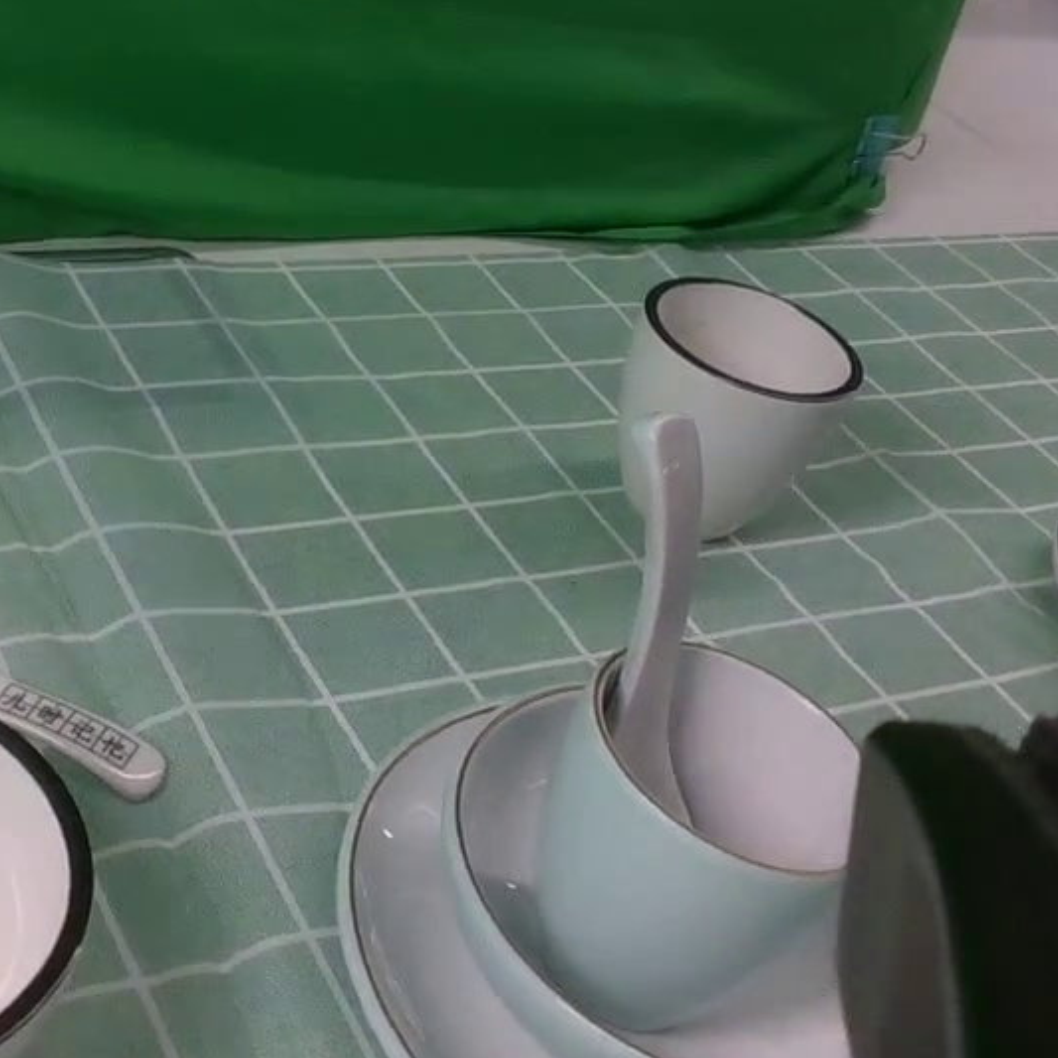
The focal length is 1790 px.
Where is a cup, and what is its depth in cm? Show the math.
Position in the image: (735, 364)
Endpoints: (634, 342), (807, 461)
Size in the image = sqrt((807 - 634)^2 + (461 - 342)^2) = 210 px
Actual size ≈ 7.2 cm
Depth = focal length * actual size / size in the image = 1790 * 7.2 / 210 = 61.4 cm
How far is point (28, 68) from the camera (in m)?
0.67
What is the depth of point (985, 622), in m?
0.65
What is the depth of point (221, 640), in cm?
53.7
